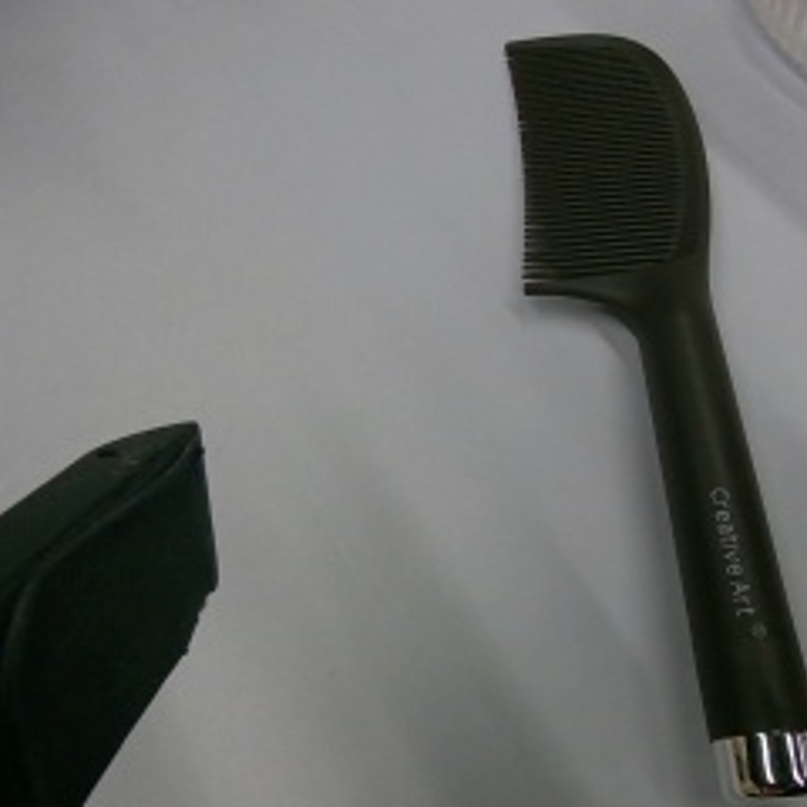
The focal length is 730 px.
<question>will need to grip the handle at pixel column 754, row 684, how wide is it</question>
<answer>Close to 1.7 cm.</answer>
